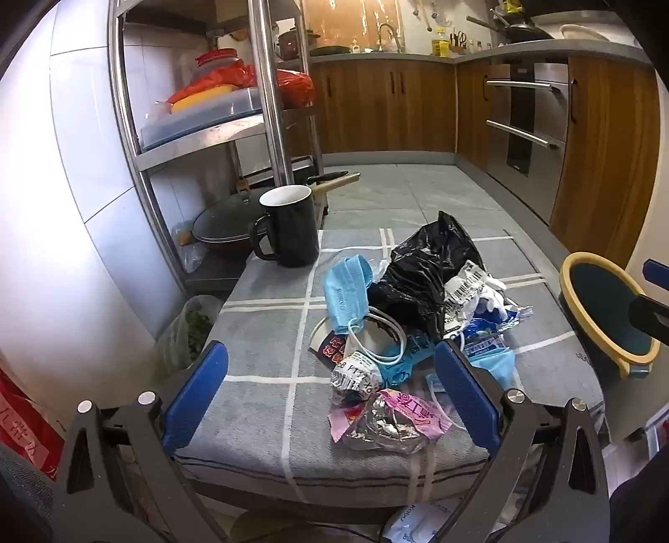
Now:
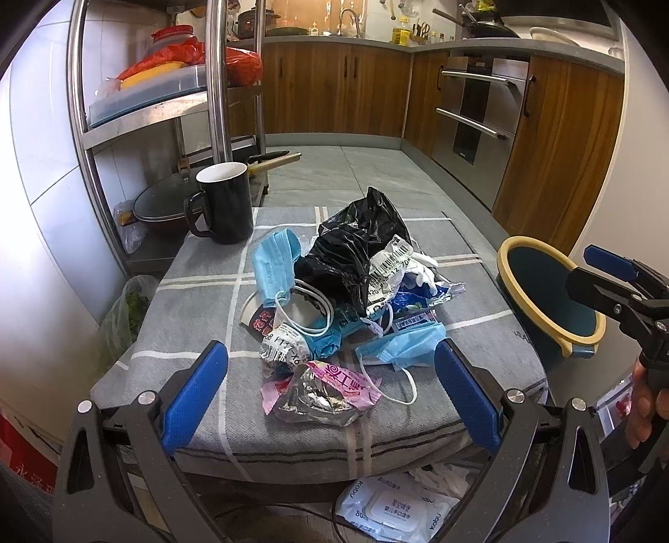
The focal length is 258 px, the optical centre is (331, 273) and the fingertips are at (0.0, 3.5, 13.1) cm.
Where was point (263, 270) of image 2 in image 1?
[335, 296]
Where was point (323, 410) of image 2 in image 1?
[391, 438]
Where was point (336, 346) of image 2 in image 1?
[407, 373]
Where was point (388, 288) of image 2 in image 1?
[463, 316]
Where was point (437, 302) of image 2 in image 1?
[506, 327]
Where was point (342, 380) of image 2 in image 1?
[412, 408]
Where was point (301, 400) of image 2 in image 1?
[369, 427]
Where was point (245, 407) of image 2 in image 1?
[311, 433]
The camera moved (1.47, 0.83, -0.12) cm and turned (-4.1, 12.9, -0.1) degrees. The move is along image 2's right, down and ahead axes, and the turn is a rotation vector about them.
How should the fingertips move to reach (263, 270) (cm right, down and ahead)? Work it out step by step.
In image 1: (335, 296)
Lens distortion: too large to triangulate
Depth ≈ 26.3 cm
Right of the camera ≈ -7.1 cm
Down from the camera ≈ -0.4 cm
Offset = (right, down, depth) - fingertips = (-7.1, -0.4, 26.3) - (0.0, 3.5, 13.1) = (-7.1, -3.9, 13.2) cm
Is that point where the fingertips would close? no
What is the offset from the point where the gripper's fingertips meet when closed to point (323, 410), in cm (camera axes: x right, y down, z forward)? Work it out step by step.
In image 1: (391, 438)
Lens distortion: too large to triangulate
Depth ≈ 19.0 cm
Right of the camera ≈ -0.6 cm
Down from the camera ≈ 11.3 cm
Offset = (right, down, depth) - fingertips = (-0.6, 11.3, 19.0) - (0.0, 3.5, 13.1) = (-0.6, 7.8, 5.9) cm
Is that point where the fingertips would close? no
